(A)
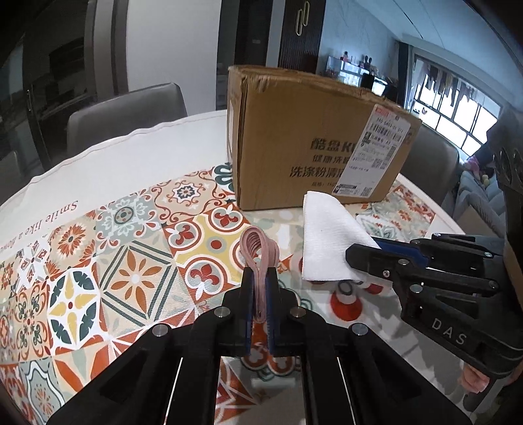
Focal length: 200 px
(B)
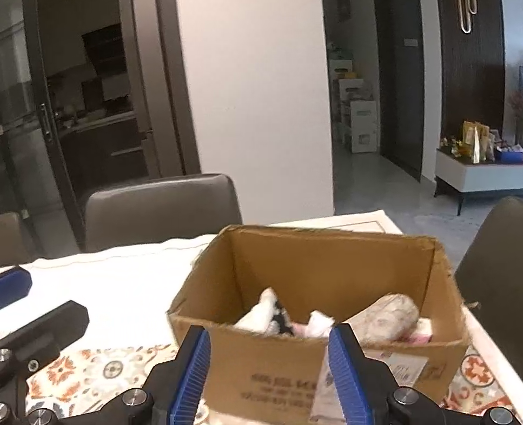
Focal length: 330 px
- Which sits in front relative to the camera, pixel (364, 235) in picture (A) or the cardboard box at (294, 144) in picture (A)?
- The closer one is pixel (364, 235) in picture (A).
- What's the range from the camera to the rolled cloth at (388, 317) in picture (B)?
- It's 26.2 centimetres away.
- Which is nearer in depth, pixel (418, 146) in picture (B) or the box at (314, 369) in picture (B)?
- Going with the box at (314, 369) in picture (B).
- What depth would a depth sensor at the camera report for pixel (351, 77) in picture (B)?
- Pixel (351, 77) in picture (B) sits about 354.2 centimetres away.
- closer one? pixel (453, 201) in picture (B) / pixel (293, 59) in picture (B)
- Looks like pixel (293, 59) in picture (B).
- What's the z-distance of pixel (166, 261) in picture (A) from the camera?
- Close to 17.8 centimetres.
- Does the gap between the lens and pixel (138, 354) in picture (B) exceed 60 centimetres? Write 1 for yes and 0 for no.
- 0
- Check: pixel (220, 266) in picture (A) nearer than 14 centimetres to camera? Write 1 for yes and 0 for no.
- 0
